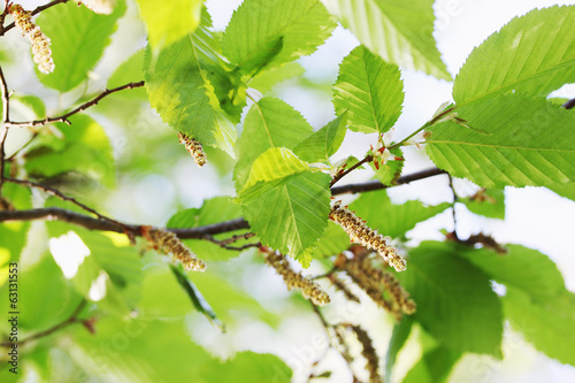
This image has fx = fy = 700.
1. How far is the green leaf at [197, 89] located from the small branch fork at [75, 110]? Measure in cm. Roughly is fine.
It comes to 8cm.
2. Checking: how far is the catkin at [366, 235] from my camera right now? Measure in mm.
About 291mm.
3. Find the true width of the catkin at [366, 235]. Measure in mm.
8mm or so.
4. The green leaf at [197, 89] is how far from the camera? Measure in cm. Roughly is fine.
I'd say 30cm.
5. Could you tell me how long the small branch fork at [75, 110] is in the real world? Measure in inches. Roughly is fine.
About 3in.
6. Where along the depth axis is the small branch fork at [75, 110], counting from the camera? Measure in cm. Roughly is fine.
Around 34cm.
